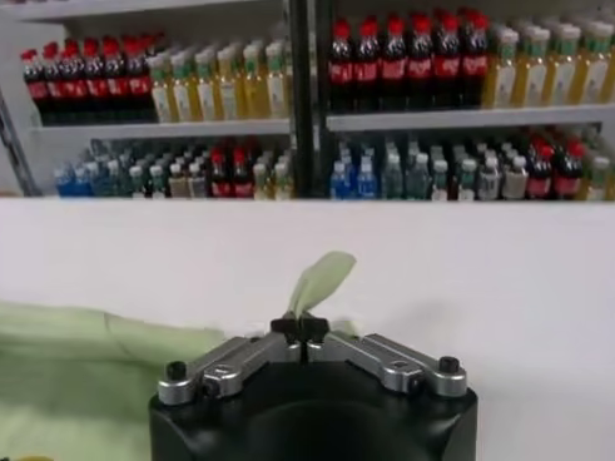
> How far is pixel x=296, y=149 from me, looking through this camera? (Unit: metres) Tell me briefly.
Estimated at 1.164m.
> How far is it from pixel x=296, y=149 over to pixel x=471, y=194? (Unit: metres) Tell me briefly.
Straight line: 0.537m.
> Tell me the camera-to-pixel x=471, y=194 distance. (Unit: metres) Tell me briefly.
Approximately 1.251m.
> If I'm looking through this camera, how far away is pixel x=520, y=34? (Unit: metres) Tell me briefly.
About 1.110m.
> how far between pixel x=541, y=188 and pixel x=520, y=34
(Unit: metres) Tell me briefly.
~0.420m
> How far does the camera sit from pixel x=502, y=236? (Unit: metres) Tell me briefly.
Close to 0.454m.
